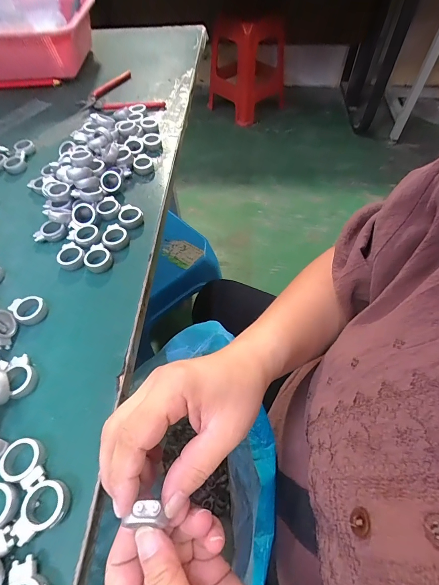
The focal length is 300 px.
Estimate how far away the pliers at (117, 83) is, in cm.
48.9
